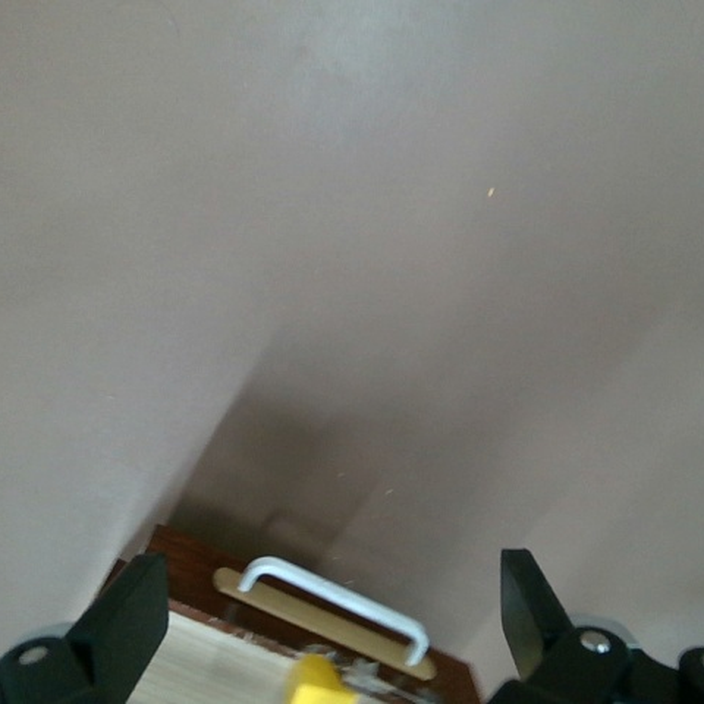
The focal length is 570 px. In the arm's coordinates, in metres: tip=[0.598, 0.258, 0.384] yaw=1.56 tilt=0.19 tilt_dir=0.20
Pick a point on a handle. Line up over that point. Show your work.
Handle: at (276, 568)
Spot straight below the gripper: (340, 294)
Error right in the picture ≈ -0.054 m
Error up in the picture ≈ -0.188 m
Picture right, in the arm's axes = (cos(yaw), sin(yaw)) = (cos(1.56), sin(1.56)) = (0.011, 1.000)
Picture up, in the arm's axes = (-sin(yaw), cos(yaw)) = (-1.000, 0.011)
Move = error right × picture right + error up × picture up = -0.054 × (0.011, 1.000) + (-0.188) × (-1.000, 0.011) = (0.187, -0.056) m
New position = tip + move = (0.598, 0.258) + (0.187, -0.056) = (0.785, 0.202) m
Distance to move = √(0.187² + (-0.056)²) = 0.195 m
Lined up before the move (within 0.02 m)? 0.195 ≥ 0.02, so no
